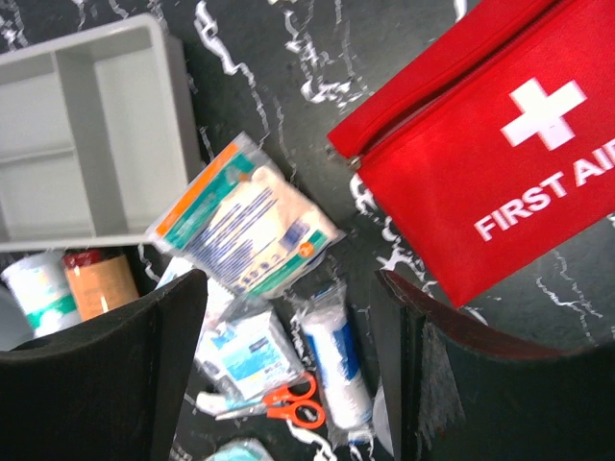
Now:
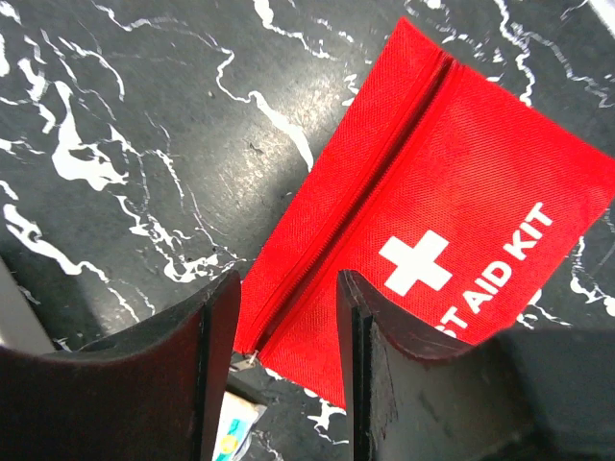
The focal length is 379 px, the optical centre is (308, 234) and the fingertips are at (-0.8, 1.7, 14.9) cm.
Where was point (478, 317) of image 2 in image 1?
[578, 190]
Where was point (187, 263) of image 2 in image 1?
[323, 85]
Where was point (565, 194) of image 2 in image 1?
out of view
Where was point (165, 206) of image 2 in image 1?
[322, 28]
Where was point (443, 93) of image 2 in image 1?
out of view
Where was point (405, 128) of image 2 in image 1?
out of view
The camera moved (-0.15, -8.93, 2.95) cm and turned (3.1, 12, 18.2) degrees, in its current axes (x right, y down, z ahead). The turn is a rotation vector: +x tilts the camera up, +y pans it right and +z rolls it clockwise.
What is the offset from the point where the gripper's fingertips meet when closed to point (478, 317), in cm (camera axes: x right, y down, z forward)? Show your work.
In image 1: (578, 190)
Lens distortion: small
Corrected for the turn = (578, 190) rotated by (-3.1, -12, -18.2) degrees = (452, 153)
Parallax in y = 153 - 317 = -164 px
Pixels from centre = 153 - 234 = -81 px
Depth = (focal length × move down - pixels from centre × move ahead) / parallax = (379 × (-8.93) - (-81) × 2.95) / (-164) = (-3384.47 - (-238.95)) / (-164) = -3145.52 / (-164) = 19.2 cm
Right of the camera = (x - centre x) × depth / focal length = (478 - 308) × 19.2 / 379 = 8.6 cm
Down from the camera = (y - centre y) × depth / focal length = (317 - 234) × 19.2 / 379 = 4.2 cm
Offset = (right, down, depth) - fingertips = (8.6, 4.2, 19.2) - (-0.8, 1.7, 14.9) = (9.4, 2.5, 4.3) cm
Between the fingers? no
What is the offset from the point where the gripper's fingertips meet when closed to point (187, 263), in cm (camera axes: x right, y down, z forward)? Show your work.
In image 1: (323, 85)
Lens distortion: small
Corrected for the turn = (323, 85) rotated by (-3.1, -12, -18.2) degrees = (200, 120)
Parallax in y = 120 - 263 = -143 px
Pixels from centre = 120 - 234 = -114 px
Depth = (focal length × move down - pixels from centre × move ahead) / parallax = (379 × (-8.93) - (-114) × 2.95) / (-143) = (-3384.47 - (-336.3)) / (-143) = -3048.17 / (-143) = 21.3 cm
Right of the camera = (x - centre x) × depth / focal length = (187 - 308) × 21.3 / 379 = -6.8 cm
Down from the camera = (y - centre y) × depth / focal length = (263 - 234) × 21.3 / 379 = 1.6 cm
Offset = (right, down, depth) - fingertips = (-6.8, 1.6, 21.3) - (-0.8, 1.7, 14.9) = (-6.0, -0.1, 6.4) cm
Between the fingers? no
